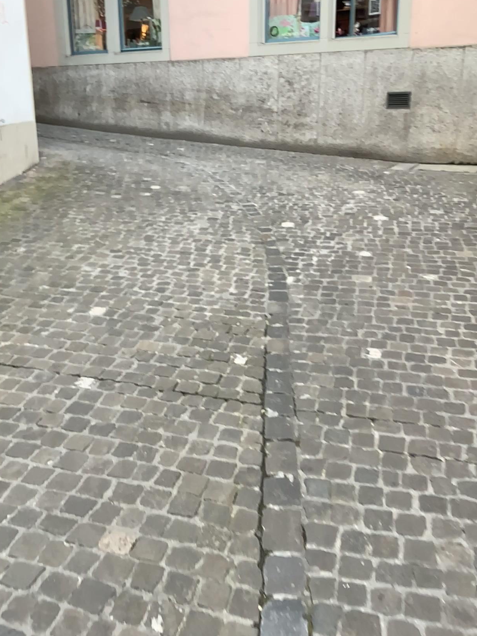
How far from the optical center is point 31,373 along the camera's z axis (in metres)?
2.88

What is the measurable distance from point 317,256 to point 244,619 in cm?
296

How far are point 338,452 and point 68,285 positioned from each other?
7.15ft

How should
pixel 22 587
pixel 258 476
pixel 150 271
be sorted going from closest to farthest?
pixel 22 587 < pixel 258 476 < pixel 150 271

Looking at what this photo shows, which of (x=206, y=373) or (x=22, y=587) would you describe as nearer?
(x=22, y=587)

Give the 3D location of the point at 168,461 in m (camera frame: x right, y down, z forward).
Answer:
(-0.26, 0.53, 2.32)

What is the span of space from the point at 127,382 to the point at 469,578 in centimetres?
160

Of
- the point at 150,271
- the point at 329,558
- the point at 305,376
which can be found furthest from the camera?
the point at 150,271

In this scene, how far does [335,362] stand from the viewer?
302cm

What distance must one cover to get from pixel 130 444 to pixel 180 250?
2258 millimetres

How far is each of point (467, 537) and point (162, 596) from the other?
0.94 metres

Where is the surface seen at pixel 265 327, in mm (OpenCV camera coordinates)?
(142, 48, 3375)

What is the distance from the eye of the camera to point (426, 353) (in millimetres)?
3078

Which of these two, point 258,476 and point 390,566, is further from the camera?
point 258,476

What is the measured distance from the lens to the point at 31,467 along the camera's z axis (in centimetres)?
226

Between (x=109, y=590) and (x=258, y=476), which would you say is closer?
(x=109, y=590)

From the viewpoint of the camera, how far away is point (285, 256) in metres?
4.36

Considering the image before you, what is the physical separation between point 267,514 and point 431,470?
621 mm

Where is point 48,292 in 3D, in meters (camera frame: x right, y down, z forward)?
(-1.15, -0.16, 3.77)

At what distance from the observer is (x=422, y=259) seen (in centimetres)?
426

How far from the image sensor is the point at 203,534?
2.00m

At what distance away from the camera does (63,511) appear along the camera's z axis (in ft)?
6.76

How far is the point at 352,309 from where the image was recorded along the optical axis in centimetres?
358
